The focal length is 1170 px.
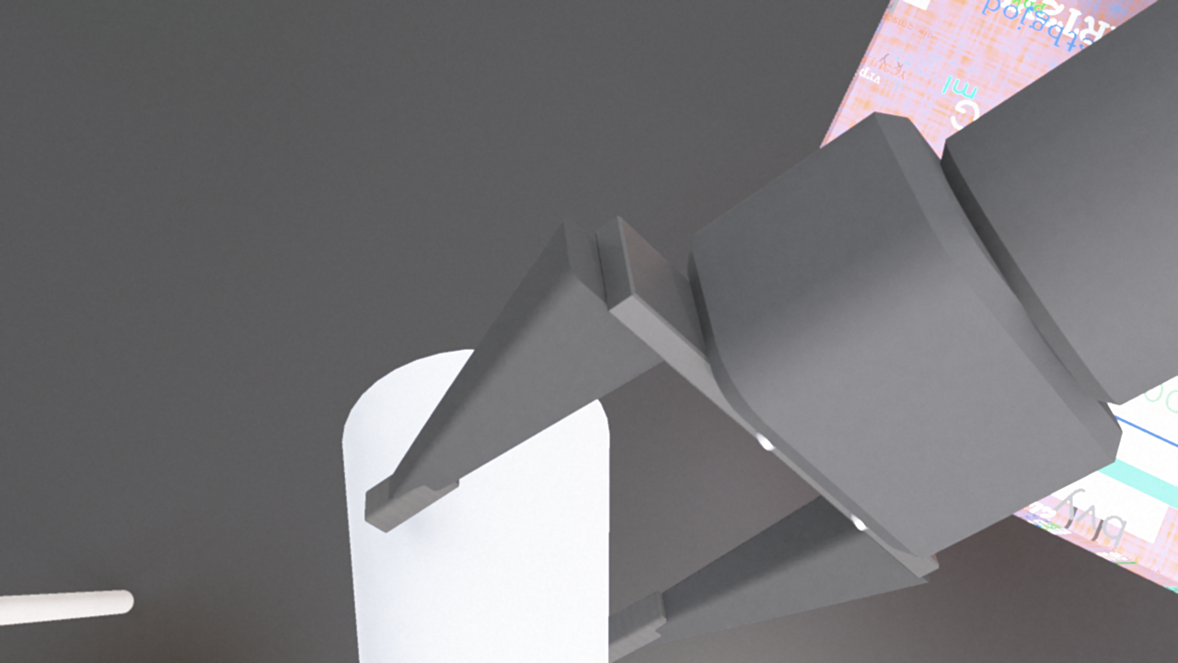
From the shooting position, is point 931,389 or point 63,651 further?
point 63,651

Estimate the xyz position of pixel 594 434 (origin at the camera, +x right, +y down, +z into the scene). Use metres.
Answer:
(0.001, 0.025, 0.286)

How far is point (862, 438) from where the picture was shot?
0.21 metres

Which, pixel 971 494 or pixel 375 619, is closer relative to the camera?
pixel 971 494

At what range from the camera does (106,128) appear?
161.0 cm

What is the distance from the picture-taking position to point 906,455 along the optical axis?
0.21 m

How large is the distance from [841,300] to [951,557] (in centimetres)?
138.1

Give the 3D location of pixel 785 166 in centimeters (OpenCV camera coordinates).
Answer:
(26.5, -22.3, 158.3)

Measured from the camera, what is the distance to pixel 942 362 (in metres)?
0.20

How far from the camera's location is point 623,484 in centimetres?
150.3

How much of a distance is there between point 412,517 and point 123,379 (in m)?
1.41

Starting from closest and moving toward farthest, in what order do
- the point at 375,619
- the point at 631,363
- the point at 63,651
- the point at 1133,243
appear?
the point at 1133,243, the point at 631,363, the point at 375,619, the point at 63,651

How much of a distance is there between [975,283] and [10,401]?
1.58 meters

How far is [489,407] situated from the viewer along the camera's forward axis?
0.22 metres

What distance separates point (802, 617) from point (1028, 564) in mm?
293

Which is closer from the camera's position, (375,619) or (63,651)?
(375,619)

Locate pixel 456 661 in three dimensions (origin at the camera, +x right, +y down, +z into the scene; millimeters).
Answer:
(-26, 64, 229)

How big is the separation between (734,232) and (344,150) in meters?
1.44

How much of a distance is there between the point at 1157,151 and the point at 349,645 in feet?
4.62

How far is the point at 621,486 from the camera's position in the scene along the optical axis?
1503 millimetres

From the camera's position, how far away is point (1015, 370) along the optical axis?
0.656 feet

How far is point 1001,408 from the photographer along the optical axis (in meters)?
0.21

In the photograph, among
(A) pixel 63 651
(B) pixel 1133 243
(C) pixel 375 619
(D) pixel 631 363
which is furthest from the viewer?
(A) pixel 63 651
